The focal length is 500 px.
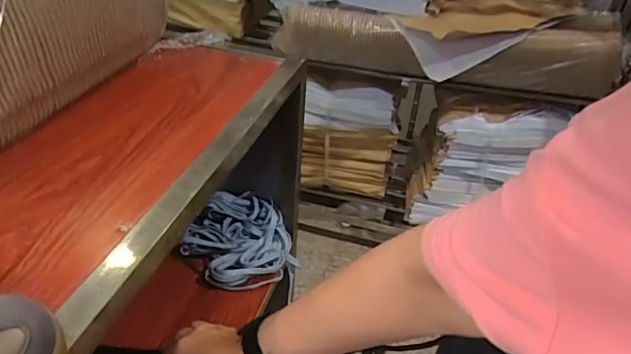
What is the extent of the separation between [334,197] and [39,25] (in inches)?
44.22

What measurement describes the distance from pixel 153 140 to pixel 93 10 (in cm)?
15.7

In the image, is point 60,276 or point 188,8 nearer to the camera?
point 60,276

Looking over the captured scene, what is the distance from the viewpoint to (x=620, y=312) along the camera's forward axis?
0.693ft

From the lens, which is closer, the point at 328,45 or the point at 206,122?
the point at 206,122

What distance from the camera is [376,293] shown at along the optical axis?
372mm

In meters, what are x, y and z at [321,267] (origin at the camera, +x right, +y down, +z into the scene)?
(0.016, 0.261, 1.429)

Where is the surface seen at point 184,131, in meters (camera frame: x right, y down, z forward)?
(-0.143, -0.050, 0.542)

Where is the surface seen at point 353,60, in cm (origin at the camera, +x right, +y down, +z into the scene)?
(9.4, -29.1, 123.7)

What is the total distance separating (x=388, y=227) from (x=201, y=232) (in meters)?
0.71

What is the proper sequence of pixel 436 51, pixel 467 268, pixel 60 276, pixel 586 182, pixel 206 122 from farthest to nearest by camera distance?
1. pixel 436 51
2. pixel 206 122
3. pixel 60 276
4. pixel 467 268
5. pixel 586 182

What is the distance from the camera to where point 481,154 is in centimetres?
125.9

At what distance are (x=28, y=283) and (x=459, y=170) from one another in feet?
3.65

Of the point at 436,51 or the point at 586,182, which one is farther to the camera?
the point at 436,51

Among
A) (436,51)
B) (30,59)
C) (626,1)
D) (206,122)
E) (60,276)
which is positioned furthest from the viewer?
(626,1)

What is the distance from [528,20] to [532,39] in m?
0.06

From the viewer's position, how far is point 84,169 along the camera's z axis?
0.46m

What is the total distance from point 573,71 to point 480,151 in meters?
0.28

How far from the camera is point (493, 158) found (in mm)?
1263

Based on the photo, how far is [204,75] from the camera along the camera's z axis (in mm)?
640

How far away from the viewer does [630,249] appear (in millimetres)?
199

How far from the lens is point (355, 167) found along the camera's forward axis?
1468 millimetres

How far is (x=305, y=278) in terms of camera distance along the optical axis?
139.0cm
